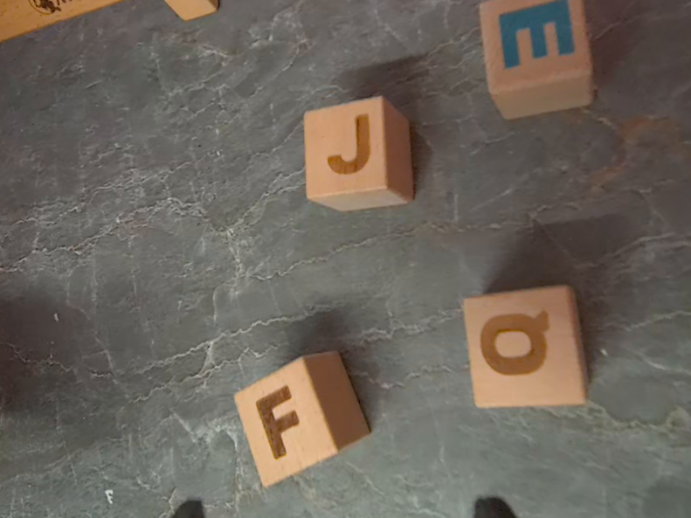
Q: Does the lettered cube at (520, 328) come in narrower than 15 millimetres?
(A) Yes (B) No
A: B
Q: Left or right: in which direction does the lettered cube at (520, 328) need to move to be horizontally centred, with the camera kept still?
(A) right (B) left
A: B
